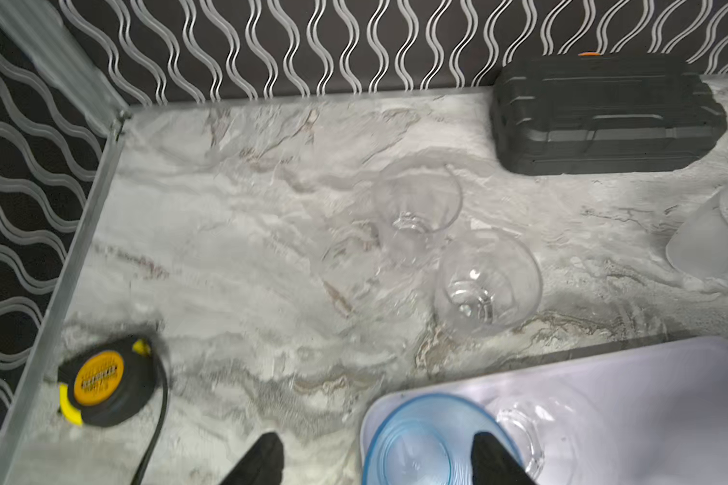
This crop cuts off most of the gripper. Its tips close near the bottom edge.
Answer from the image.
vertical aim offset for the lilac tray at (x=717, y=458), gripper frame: 179 mm down
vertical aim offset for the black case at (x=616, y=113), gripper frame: 67 mm up
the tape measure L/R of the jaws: Left
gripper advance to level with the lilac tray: 120 mm
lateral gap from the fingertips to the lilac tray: 294 mm right
